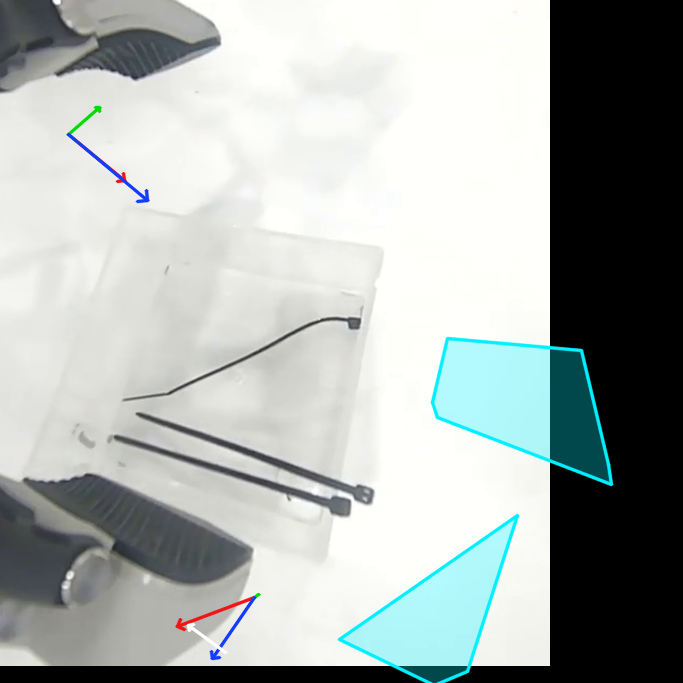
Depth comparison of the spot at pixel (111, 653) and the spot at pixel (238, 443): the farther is the spot at pixel (238, 443).
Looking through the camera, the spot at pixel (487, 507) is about 6.6 in away.
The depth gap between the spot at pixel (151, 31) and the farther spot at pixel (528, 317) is 3.5 in.
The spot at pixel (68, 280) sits 7.8 in from the camera.
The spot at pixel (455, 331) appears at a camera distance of 7.1 in.
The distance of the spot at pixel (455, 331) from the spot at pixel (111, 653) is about 5.7 in.
